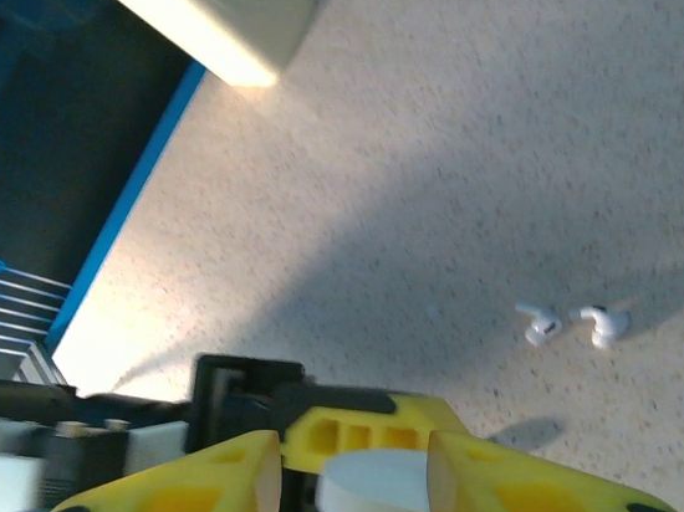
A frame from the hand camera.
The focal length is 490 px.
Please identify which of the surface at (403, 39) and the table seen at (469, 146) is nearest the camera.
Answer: table seen at (469, 146)
